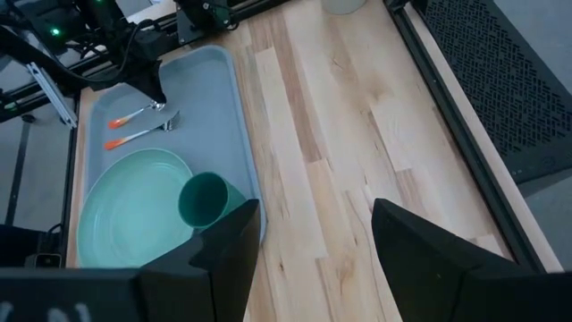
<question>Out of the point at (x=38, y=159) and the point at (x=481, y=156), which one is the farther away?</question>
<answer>the point at (x=38, y=159)</answer>
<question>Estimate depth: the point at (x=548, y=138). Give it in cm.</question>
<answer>about 64.2 cm</answer>
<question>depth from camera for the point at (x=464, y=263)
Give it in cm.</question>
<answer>about 6.0 cm</answer>
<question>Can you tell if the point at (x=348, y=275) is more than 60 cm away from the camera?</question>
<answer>nope</answer>
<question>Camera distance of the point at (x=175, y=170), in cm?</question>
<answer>about 54.4 cm</answer>
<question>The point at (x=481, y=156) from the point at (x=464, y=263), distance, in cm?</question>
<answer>about 41.3 cm</answer>
